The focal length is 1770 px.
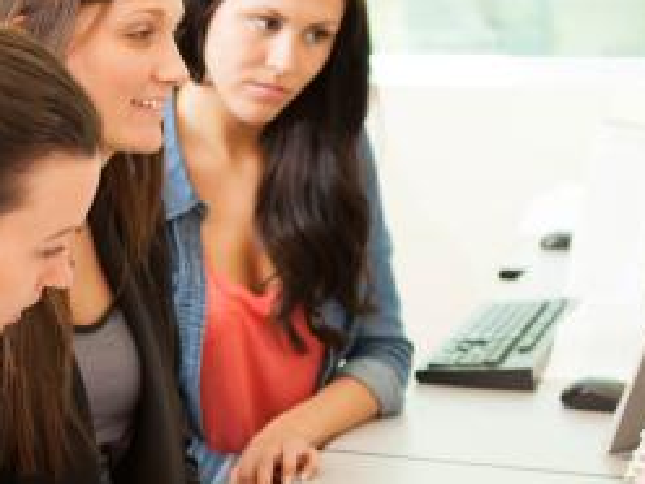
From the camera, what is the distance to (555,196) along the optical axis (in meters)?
3.77

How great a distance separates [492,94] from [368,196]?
6.47 ft

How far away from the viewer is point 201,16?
2282mm

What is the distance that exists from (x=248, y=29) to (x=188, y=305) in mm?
351

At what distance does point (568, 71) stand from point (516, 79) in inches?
5.0

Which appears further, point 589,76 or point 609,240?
point 589,76

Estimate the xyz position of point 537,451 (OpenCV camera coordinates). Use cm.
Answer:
(25, 25, 208)

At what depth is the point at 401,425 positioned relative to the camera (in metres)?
2.20

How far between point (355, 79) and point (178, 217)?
12.6 inches

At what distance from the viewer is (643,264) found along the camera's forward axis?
8.89 ft

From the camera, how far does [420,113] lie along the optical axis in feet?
14.2

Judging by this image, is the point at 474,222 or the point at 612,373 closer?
the point at 612,373

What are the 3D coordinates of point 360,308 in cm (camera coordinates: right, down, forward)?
(5, 9, 230)

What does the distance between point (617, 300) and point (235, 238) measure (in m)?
0.71

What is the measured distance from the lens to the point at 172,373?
195cm

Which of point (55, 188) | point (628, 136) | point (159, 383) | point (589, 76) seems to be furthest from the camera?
point (589, 76)

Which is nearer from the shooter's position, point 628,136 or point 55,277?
point 55,277

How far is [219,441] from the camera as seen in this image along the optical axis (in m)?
2.26

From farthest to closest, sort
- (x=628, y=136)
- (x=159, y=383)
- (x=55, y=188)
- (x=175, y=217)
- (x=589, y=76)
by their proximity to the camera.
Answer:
(x=589, y=76) > (x=628, y=136) > (x=175, y=217) > (x=159, y=383) > (x=55, y=188)

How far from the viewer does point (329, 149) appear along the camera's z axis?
7.63 feet

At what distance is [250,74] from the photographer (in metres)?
2.21

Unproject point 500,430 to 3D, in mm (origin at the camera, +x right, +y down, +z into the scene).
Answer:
(218, 231, 2173)

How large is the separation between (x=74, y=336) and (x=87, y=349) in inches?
1.1
